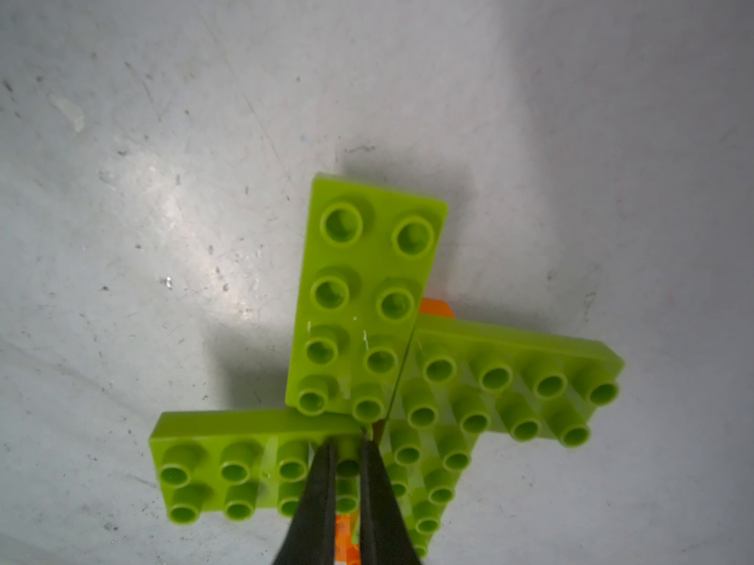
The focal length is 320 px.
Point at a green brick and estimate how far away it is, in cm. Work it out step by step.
Pixel: (520, 383)
Opposite edges: (402, 368), (610, 401)
Span in the image = √((610 - 402)² + (401 - 368)²) = 211 px
True span ≈ 6.2 cm
Distance = focal length × true span / span in the image = 320 × 6.2 / 211 = 9.4 cm
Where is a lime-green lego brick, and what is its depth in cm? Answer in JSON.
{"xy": [372, 236], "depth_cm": 7.3}
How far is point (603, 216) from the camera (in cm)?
9.6
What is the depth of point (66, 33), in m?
0.075
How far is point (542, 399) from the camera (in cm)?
9.0
